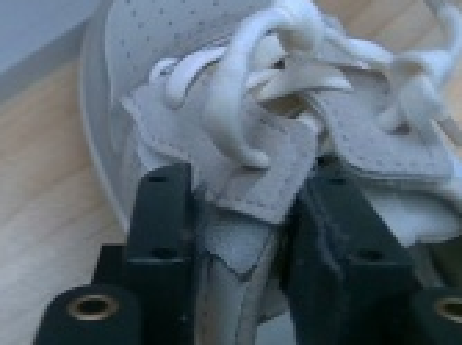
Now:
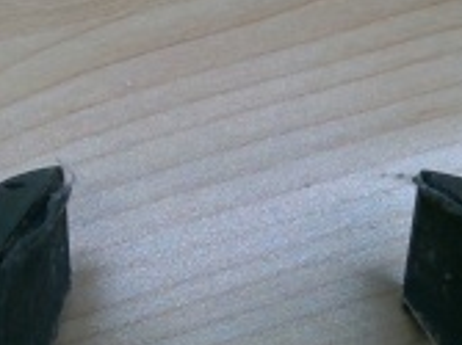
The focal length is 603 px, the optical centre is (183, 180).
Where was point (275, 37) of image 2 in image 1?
out of view
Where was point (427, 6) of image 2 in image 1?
out of view
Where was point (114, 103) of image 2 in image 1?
out of view
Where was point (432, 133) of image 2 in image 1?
out of view
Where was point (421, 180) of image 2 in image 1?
on the gripper
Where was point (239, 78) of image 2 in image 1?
out of view
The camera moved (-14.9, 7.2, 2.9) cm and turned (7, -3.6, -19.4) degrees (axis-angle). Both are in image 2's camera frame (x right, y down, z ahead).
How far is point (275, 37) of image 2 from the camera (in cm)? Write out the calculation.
In image 1: out of view, so can't triangulate
Depth ≈ 13.8 cm
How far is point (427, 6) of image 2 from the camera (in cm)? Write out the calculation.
In image 1: out of view, so can't triangulate
Depth ≈ 14.3 cm
